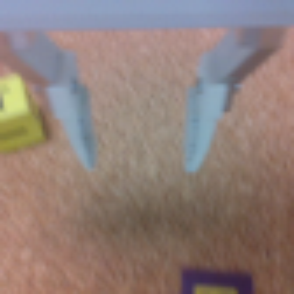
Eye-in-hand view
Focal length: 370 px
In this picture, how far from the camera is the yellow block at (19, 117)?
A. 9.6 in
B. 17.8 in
A. 9.6 in

